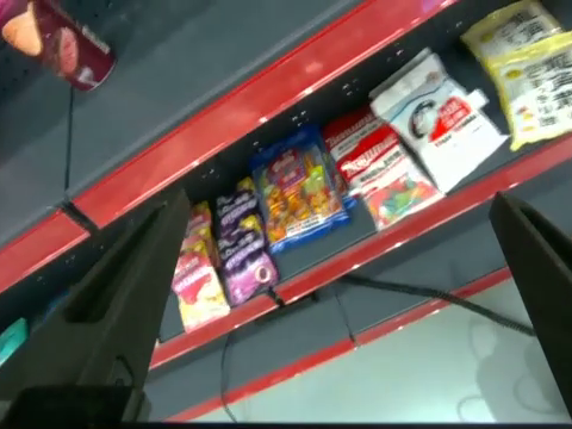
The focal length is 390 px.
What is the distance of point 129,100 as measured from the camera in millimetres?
445

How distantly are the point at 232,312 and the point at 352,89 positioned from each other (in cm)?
50.0

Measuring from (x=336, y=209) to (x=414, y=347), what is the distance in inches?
21.36

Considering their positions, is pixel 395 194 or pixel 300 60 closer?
pixel 300 60

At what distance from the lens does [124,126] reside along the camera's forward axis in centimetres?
42.6

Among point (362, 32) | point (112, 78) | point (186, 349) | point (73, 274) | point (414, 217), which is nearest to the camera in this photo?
point (362, 32)

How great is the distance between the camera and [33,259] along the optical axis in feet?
1.545

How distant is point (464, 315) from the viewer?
3.269ft

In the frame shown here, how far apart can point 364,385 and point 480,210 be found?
1.838 ft

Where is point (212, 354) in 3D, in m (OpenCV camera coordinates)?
(-0.218, 0.426, 1.207)

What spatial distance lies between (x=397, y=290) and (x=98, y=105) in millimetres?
800

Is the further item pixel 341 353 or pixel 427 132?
pixel 341 353

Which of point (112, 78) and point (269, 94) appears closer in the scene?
point (269, 94)

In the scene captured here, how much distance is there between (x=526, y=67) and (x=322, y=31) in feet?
1.623

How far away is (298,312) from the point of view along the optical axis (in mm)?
1122

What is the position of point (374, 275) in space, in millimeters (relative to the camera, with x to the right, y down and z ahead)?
(242, 168, 1053)

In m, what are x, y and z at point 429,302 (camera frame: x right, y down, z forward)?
(0.361, 0.221, 0.965)

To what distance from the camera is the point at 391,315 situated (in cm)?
99.8

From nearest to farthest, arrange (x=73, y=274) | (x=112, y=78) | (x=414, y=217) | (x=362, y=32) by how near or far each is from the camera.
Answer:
(x=362, y=32) < (x=112, y=78) < (x=414, y=217) < (x=73, y=274)

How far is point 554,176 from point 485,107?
41.8 cm

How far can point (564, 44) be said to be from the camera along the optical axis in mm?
629

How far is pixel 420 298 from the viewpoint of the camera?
38.44 inches

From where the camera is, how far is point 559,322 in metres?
0.088
